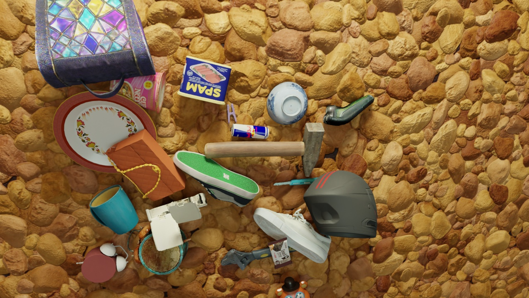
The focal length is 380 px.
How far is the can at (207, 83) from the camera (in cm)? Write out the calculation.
Opposite edges: (182, 75), (227, 86)
True size parallel to the image plane ≈ 11.2 cm
Apparent size = √((227 - 182)² + (86 - 75)²) = 46 px
Depth = focal length · true size / apparent size = 380 · 11.2 / 46 = 92.5 cm
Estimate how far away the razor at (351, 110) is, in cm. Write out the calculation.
Opposite edges: (324, 116), (372, 102)
True size parallel to the image plane ≈ 13.6 cm
Apparent size = √((372 - 324)² + (116 - 102)²) = 50 px
Depth = focal length · true size / apparent size = 380 · 13.6 / 50 = 103.4 cm
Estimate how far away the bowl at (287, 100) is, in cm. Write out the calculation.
Opposite edges: (287, 81), (287, 124)
True size parallel to the image plane ≈ 11.1 cm
Apparent size = 124 - 81 = 43 px
Depth = focal length · true size / apparent size = 380 · 11.1 / 43 = 98.1 cm
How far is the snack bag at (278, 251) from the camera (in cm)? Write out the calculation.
Opposite edges: (277, 240), (284, 266)
True size parallel to the image plane ≈ 7.7 cm
Apparent size = √((284 - 277)² + (266 - 240)²) = 27 px
Depth = focal length · true size / apparent size = 380 · 7.7 / 27 = 108.4 cm
